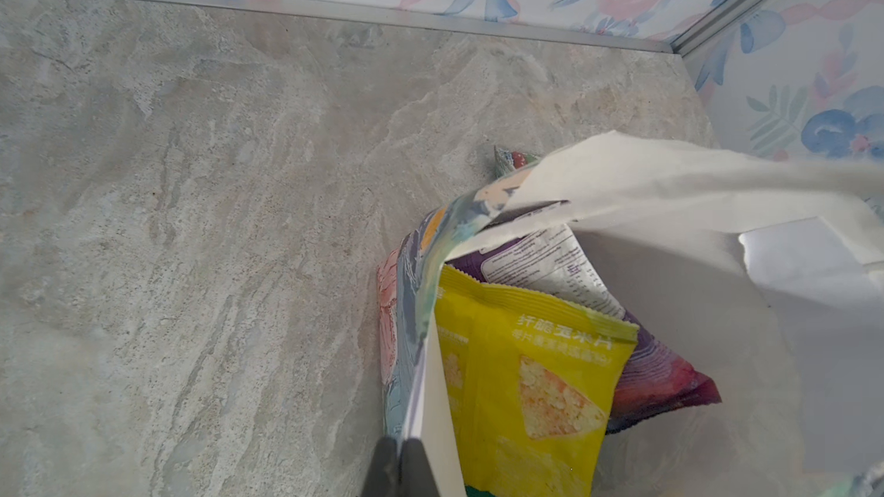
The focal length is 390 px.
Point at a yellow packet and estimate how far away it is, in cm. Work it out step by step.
Position in the image: (536, 354)
Edge pixels: (496, 495), (542, 293)
Apparent size = sqrt((542 - 496)^2 + (495 - 293)^2) = 207 px
True size ≈ 11.8 cm
Depth = focal length * true size / apparent size = 390 * 11.8 / 207 = 22.2 cm
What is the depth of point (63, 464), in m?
0.247
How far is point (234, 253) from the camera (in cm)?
32.3
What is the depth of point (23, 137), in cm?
28.9
